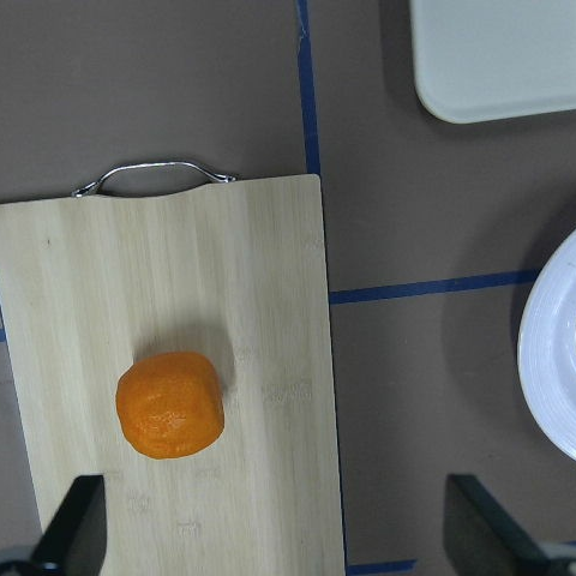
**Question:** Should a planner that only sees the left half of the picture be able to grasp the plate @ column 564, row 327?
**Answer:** No.

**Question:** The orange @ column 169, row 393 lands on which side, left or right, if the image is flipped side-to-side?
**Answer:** Right.

